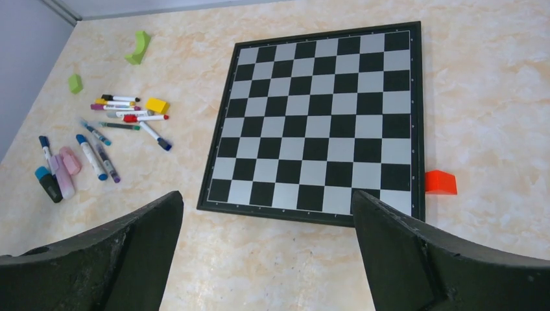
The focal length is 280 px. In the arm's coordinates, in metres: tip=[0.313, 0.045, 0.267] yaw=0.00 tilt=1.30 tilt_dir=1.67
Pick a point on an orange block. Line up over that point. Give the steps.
Orange block: pixel (440, 179)
Going straight down, the gripper lands at: (332, 247)
Offset right in the image ≈ 0.139 m
Offset up in the image ≈ 0.072 m
Image right, in the arm's axes = (cos(yaw), sin(yaw)) = (cos(0.00), sin(0.00)) = (1.000, 0.000)
Image up, in the arm's axes = (-sin(yaw), cos(yaw)) = (0.000, 1.000)
Move = offset right * image right + offset up * image up = 0.139 * (1.000, 0.000) + 0.072 * (0.000, 1.000) = (0.139, 0.072) m
New position = tip + move = (0.313, 0.045) + (0.139, 0.072) = (0.452, 0.117) m
Distance to move = sqrt(0.139^2 + 0.072^2) = 0.157 m
Lined up before moving (within 0.02 m)? 0.157 >= 0.02, so no
